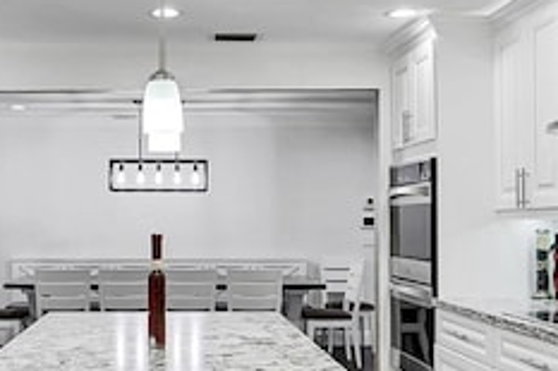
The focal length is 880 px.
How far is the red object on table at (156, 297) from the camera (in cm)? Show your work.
Endpoints: (156, 233), (156, 347)
Actual size ≈ 36.1 cm
Apparent size = 347 - 233 = 114 px
Depth = focal length * actual size / apparent size = 880 * 36.1 / 114 = 278.7 cm
